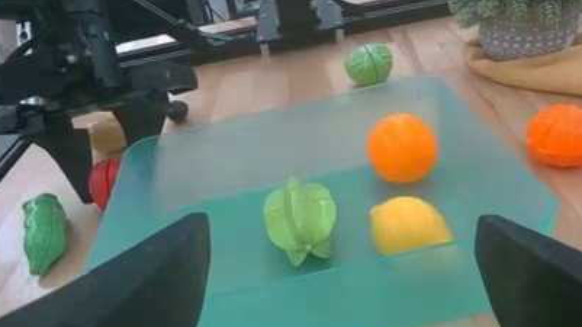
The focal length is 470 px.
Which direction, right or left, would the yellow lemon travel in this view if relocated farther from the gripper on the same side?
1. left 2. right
2. right
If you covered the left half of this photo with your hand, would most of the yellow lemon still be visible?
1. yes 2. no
1. yes
